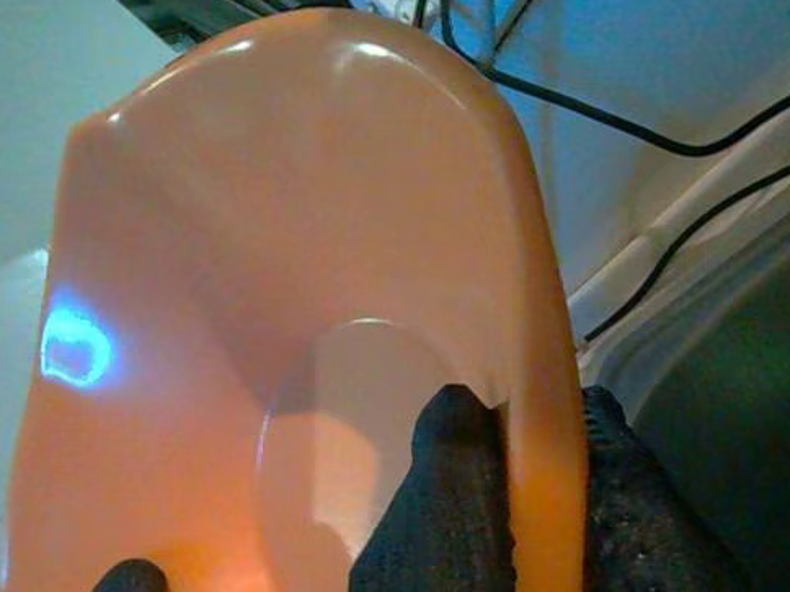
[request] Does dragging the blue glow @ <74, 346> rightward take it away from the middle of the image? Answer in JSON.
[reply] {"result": "no"}
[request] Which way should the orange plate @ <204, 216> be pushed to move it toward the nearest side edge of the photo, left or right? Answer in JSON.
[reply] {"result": "left"}
